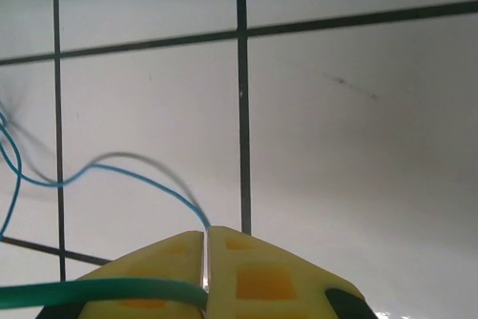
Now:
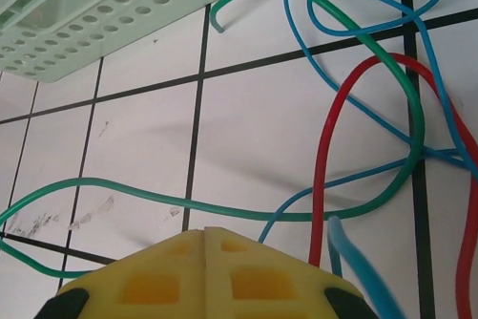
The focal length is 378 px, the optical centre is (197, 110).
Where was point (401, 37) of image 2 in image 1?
[53, 61]
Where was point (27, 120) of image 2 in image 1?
out of view
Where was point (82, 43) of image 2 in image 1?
out of view
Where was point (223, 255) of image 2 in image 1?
on the gripper
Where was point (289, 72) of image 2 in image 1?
out of view
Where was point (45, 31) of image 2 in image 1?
out of view
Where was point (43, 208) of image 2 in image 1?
out of view
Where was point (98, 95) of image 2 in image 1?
out of view
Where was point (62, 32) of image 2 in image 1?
out of view
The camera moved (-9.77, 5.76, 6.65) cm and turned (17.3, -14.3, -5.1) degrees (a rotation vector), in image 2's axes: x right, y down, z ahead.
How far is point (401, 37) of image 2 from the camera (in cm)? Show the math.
In image 1: (53, 61)
Lens distortion: small
Without the rotation = (53, 61) rotated by (-17.3, 14.3, 5.1) degrees = (153, 168)
Parallax in x = 153 - 401 = -248 px
Pixels from centre = 153 - 197 = -44 px
Depth = (focal length · move right - pixels from centre · move ahead) / parallax = (378 · (-9.77) - (-44) · 6.65) / (-248) = (-3693.06 - (-292.6)) / (-248) = -3400.46 / (-248) = 13.7 cm
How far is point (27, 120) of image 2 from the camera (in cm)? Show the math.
In image 1: out of view, so can't triangulate
Depth by eye ≈ 33.2 cm
